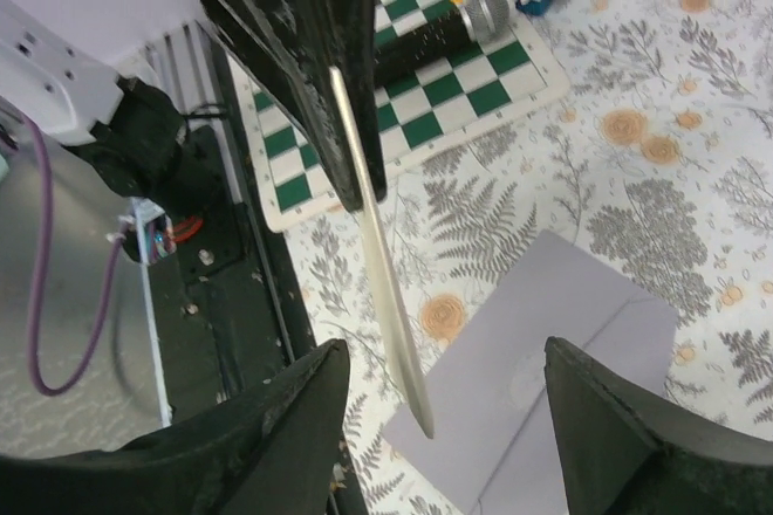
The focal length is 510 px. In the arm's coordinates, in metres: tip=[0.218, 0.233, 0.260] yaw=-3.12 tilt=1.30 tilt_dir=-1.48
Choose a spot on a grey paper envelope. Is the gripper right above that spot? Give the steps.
Grey paper envelope: at (490, 465)
Going straight down, the gripper lands at: (536, 444)
Gap right in the image ≈ -0.035 m
Gap up in the image ≈ -0.013 m
Image right, in the arm's axes = (cos(yaw), sin(yaw)) = (cos(-3.12), sin(-3.12)) = (-1.000, -0.022)
Image up, in the arm's axes = (-sin(yaw), cos(yaw)) = (0.022, -1.000)
Move = gap right * image right + gap up * image up = -0.035 * (-1.000, -0.022) + (-0.013) * (0.022, -1.000) = (0.035, 0.014) m
Goal = tip + move = (0.218, 0.233) + (0.035, 0.014) = (0.253, 0.247) m
Distance to move = sqrt(0.035^2 + 0.014^2) = 0.038 m
Lined up (within 0.02 m)? 0.038 >= 0.02, so no
